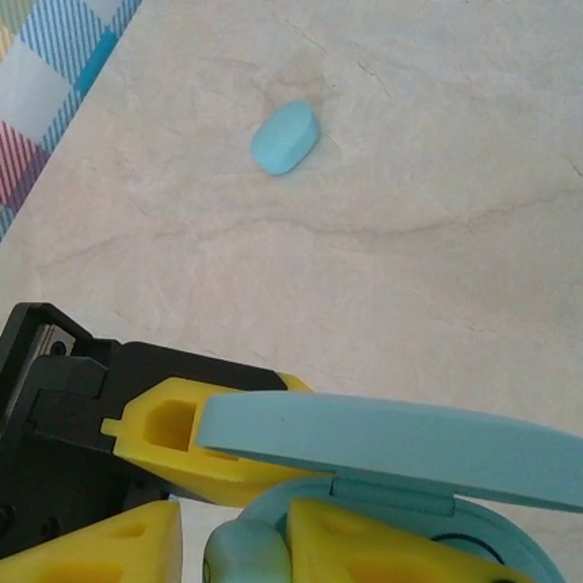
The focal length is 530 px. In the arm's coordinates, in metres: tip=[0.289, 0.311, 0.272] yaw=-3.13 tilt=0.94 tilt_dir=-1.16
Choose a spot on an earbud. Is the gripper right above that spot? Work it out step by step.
Earbud: at (246, 566)
Spot straight below the gripper: (234, 528)
Offset right in the image ≈ 0.005 m
Offset up in the image ≈ -0.005 m
Image right, in the arm's axes = (cos(yaw), sin(yaw)) = (cos(-3.13), sin(-3.13)) = (-1.000, -0.012)
Image up, in the arm's axes = (-sin(yaw), cos(yaw)) = (0.012, -1.000)
Move = offset right × image right + offset up × image up = 0.005 × (-1.000, -0.012) + (-0.005) × (0.012, -1.000) = (-0.005, 0.005) m
Target = tip + move = (0.289, 0.311) + (-0.005, 0.005) = (0.284, 0.316) m
Length of the move = √((-0.005)² + 0.005²) = 0.007 m
Lined up (within 0.02 m)? 0.007 < 0.02, so yes
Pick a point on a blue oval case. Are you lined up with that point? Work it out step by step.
Blue oval case: at (399, 464)
Spot straight below the gripper: (234, 528)
Offset right in the image ≈ 0.034 m
Offset up in the image ≈ 0.007 m
Image right, in the arm's axes = (cos(yaw), sin(yaw)) = (cos(-3.13), sin(-3.13)) = (-1.000, -0.012)
Image up, in the arm's axes = (-sin(yaw), cos(yaw)) = (0.012, -1.000)
Move = offset right × image right + offset up × image up = 0.034 × (-1.000, -0.012) + 0.007 × (0.012, -1.000) = (-0.034, -0.007) m
Target = tip + move = (0.289, 0.311) + (-0.034, -0.007) = (0.255, 0.304) m
Length of the move = √((-0.034)² + (-0.007)²) = 0.035 m
Lined up (within 0.02 m)? 0.035 ≥ 0.02, so no
